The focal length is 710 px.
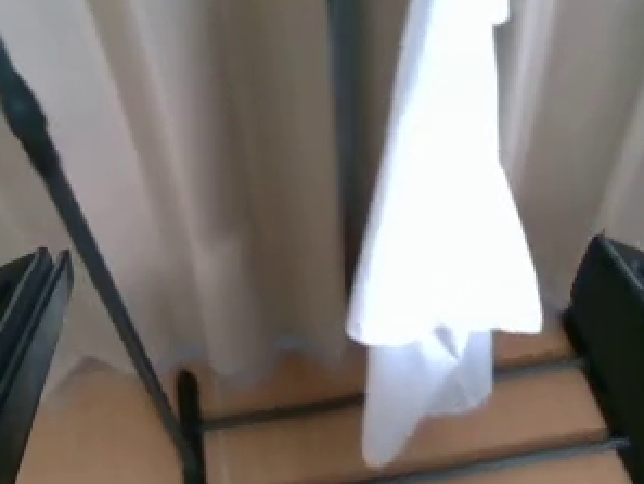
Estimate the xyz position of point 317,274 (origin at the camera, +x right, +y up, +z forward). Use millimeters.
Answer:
(-10, -56, 1190)

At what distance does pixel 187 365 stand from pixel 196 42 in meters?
0.751

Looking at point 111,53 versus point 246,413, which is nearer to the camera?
point 111,53

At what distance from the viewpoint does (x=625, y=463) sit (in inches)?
47.85

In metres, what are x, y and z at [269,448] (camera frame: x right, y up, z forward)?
(-0.098, -0.383, 1.277)

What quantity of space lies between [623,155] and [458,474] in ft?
1.916

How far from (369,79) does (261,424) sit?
703mm

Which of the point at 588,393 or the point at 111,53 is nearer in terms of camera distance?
the point at 111,53

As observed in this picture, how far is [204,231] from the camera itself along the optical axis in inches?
40.85

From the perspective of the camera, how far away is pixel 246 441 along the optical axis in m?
1.290

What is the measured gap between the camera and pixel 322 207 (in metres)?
1.069

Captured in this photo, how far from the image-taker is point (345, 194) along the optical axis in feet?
3.642

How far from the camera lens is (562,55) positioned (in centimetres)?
93.5

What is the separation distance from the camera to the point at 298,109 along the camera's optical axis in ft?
3.057

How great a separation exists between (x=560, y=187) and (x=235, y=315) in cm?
56.8

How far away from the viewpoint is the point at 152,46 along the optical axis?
2.600ft

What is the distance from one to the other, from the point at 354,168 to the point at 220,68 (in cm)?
27.2

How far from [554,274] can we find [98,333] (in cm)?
82.6

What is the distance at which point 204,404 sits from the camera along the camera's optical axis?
53.15 inches

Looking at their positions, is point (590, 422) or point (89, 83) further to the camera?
point (590, 422)

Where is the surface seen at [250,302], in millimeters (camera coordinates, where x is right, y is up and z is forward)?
(-127, -108, 1228)
